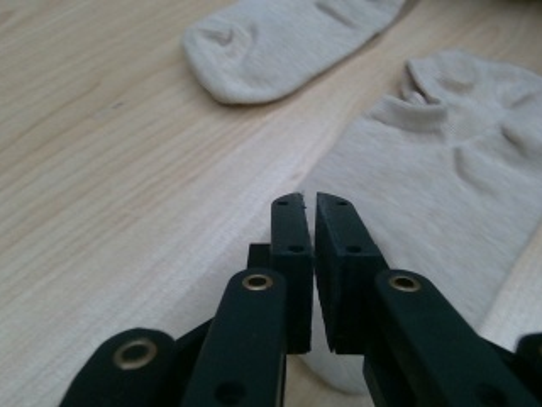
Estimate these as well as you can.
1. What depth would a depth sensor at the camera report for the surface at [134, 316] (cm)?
12.6
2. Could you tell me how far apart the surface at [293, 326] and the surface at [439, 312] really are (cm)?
3.0
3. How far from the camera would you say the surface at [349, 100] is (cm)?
18.1
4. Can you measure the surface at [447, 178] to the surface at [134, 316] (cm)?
13.2
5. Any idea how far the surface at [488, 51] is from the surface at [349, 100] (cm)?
9.0
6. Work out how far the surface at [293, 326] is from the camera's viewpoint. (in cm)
7.9
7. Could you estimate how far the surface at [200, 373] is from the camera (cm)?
5.1
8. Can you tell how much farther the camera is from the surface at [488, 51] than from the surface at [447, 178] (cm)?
5.0
